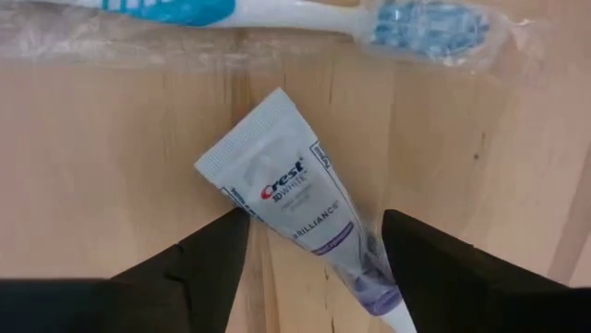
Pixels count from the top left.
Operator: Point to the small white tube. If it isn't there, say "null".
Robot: 297,217
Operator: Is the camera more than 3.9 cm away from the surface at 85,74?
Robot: yes
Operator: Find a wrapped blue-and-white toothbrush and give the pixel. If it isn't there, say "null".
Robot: 276,14
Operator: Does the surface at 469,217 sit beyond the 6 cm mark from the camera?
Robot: yes
